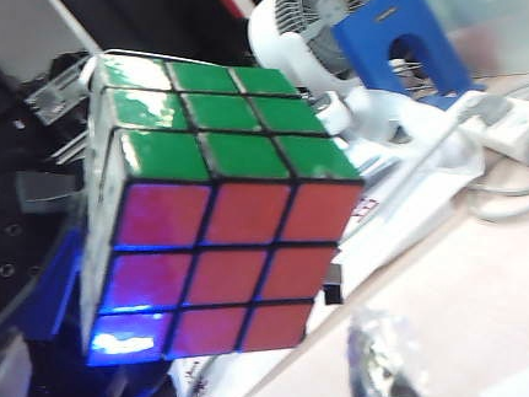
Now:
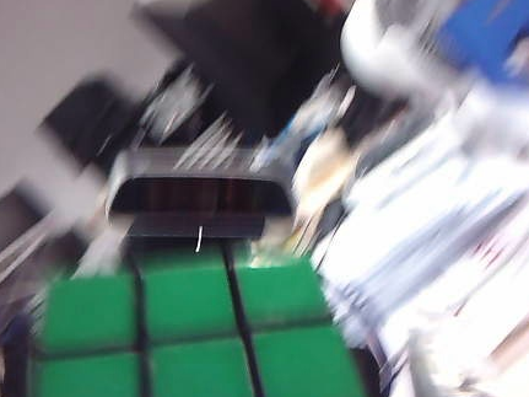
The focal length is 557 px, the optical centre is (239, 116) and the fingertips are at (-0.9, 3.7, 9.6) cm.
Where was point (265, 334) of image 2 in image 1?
[258, 98]
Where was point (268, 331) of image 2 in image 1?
[259, 96]
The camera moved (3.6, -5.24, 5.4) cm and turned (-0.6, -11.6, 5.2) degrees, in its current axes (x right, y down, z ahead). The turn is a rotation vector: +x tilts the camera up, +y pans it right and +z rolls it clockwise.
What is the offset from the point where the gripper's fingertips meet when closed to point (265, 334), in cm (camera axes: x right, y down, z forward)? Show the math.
Match in image 1: (258, 98)
Lens distortion: small
Without the rotation = (258, 98) rotated by (0.6, 11.6, -5.2) degrees = (371, 85)
Shift in y = 85 − 334 = -249 px
Pixels from centre = 85 − 116 = -31 px
Depth = (focal length × move down − pixels from centre × move ahead) ÷ shift = (557 × (-5.24) − (-31) × 5.4) ÷ (-249) = (-2918.68 − (-167.4)) ÷ (-249) = -2751.28 ÷ (-249) = 11.0 cm
Right of the camera = (x − centre x) × depth ÷ focal length = (265 − 239) × 11.0 ÷ 557 = 0.5 cm
Down from the camera = (y − centre y) × depth ÷ focal length = (334 − 116) × 11.0 ÷ 557 = 4.3 cm
Offset = (right, down, depth) − fingertips = (0.5, 4.3, 11.0) − (-0.9, 3.7, 9.6) = (1.4, 0.6, 1.4) cm
Between the fingers? maybe
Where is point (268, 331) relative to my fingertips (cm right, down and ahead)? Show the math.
Match in image 1: (259, 96)
Lens distortion: small
Without the rotation = (259, 96) rotated by (0.6, 11.6, -5.2) degrees = (372, 82)
Shift in y = 82 − 331 = -249 px
Pixels from centre = 82 − 116 = -34 px
Depth = (focal length × move down − pixels from centre × move ahead) ÷ shift = (557 × (-5.24) − (-34) × 5.4) ÷ (-249) = (-2918.68 − (-183.6)) ÷ (-249) = -2735.08 ÷ (-249) = 11.0 cm
Right of the camera = (x − centre x) × depth ÷ focal length = (268 − 239) × 11.0 ÷ 557 = 0.6 cm
Down from the camera = (y − centre y) × depth ÷ focal length = (331 − 116) × 11.0 ÷ 557 = 4.2 cm
Offset = (right, down, depth) − fingertips = (0.6, 4.2, 11.0) − (-0.9, 3.7, 9.6) = (1.5, 0.5, 1.4) cm
Between the fingers? maybe
